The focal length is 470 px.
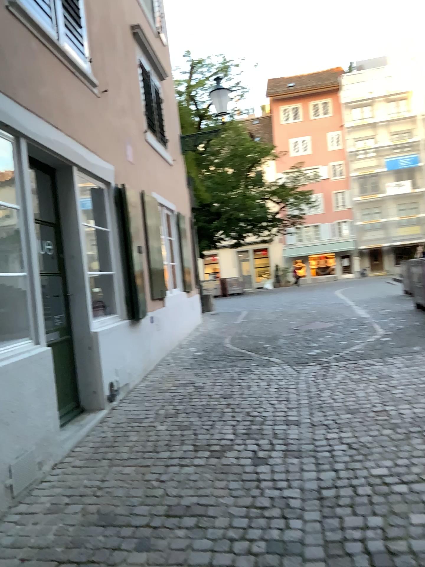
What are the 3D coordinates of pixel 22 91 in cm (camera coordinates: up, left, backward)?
(132, 134, -336)

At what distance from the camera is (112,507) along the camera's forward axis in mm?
2629

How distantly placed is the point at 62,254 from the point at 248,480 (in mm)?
2501

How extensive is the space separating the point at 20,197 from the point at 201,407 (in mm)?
2323

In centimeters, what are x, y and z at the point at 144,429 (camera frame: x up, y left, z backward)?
(-122, 54, -381)

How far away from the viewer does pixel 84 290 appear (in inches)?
169

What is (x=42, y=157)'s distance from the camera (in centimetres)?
379

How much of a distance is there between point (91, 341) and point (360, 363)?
2688mm

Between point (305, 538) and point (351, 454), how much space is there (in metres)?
0.96

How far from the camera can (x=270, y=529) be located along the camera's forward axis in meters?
2.28

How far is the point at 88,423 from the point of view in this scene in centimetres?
402

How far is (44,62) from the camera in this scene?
3.85 meters

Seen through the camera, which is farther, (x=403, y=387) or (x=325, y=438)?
(x=403, y=387)

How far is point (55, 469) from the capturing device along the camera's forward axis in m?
3.14

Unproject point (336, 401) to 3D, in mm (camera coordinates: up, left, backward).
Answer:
(-1048, -1060, -4027)

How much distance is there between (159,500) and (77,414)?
1.76 m

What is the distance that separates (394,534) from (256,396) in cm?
233

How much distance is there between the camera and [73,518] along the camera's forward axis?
8.39 ft

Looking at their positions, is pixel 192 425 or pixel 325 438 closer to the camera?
pixel 325 438

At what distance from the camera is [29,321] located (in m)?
3.27
